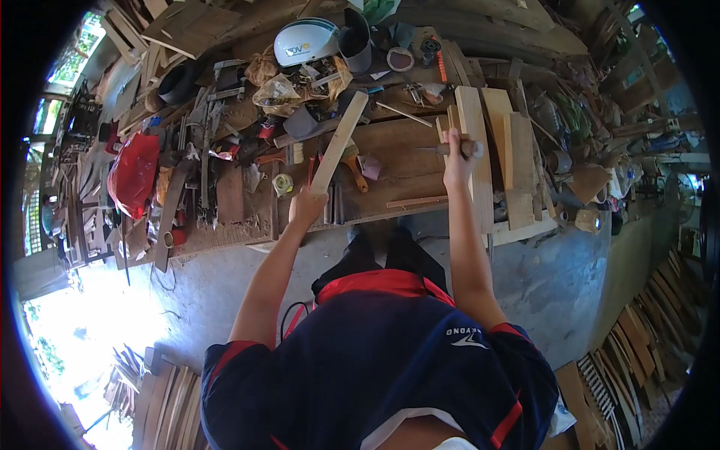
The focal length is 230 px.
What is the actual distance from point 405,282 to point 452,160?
10.39 inches

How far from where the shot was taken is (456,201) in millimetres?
431

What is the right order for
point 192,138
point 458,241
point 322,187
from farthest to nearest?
point 192,138 → point 322,187 → point 458,241

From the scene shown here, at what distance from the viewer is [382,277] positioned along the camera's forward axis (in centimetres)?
50.0

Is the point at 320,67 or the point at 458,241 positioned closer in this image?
the point at 458,241

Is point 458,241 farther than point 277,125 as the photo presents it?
No

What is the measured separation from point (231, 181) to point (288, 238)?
17.54 inches

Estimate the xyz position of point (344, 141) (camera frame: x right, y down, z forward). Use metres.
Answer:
(-0.055, -0.251, 0.602)

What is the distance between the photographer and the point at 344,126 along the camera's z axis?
60.3cm

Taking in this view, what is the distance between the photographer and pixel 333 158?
0.598 metres

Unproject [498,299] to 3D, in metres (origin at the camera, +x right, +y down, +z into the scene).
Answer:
(0.968, 0.485, 1.406)

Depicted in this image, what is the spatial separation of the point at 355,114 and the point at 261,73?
39.1 centimetres

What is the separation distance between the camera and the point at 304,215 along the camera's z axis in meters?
0.546

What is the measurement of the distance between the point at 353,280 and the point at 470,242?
264 mm

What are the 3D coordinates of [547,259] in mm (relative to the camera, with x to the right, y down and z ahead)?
(1446, 214, 1388)

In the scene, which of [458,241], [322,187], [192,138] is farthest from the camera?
[192,138]

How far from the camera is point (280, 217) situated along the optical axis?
763 mm

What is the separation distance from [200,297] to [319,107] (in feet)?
5.933

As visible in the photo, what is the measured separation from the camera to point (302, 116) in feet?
2.164

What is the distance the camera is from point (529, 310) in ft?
4.570

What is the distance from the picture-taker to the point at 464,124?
0.604 metres

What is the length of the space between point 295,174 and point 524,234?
150.8 cm

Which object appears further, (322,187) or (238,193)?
(238,193)
